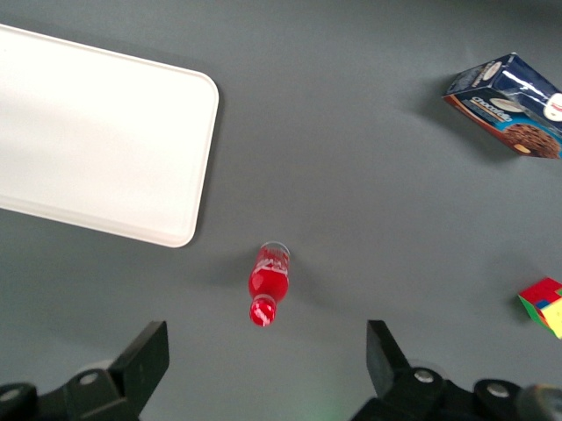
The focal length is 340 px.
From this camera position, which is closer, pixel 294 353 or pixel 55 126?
pixel 55 126

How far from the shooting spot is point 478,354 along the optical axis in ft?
1.895

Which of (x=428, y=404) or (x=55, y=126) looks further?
(x=55, y=126)

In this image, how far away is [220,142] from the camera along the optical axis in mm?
510

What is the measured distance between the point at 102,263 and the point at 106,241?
3.9cm

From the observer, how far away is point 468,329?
1.863 ft

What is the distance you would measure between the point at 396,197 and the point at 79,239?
51.0 centimetres

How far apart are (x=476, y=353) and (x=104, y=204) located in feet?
2.189

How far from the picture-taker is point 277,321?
0.570 meters

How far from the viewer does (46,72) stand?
19.30 inches

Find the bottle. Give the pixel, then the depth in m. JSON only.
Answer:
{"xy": [268, 282], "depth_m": 0.415}

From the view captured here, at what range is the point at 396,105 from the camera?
496 mm

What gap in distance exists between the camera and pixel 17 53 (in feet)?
1.592

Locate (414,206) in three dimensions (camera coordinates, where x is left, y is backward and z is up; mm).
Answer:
(-201, -526, 7)

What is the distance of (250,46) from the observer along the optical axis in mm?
482

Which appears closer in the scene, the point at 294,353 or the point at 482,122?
the point at 482,122

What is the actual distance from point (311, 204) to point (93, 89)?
14.45 inches

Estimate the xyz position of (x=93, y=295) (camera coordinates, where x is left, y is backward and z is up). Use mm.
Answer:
(322, -563, -142)
